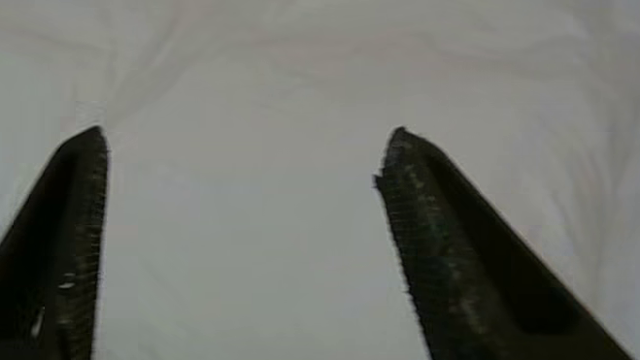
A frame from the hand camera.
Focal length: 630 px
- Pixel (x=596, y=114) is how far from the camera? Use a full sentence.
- Looking through the camera, pixel (x=596, y=114) is about 625 mm away.
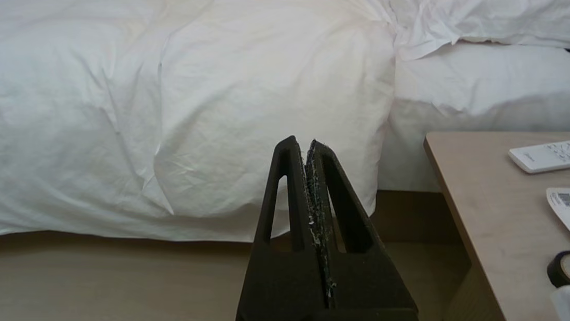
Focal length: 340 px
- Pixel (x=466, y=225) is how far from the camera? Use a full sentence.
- Looking through the camera, pixel (x=466, y=225) is about 437 mm away.
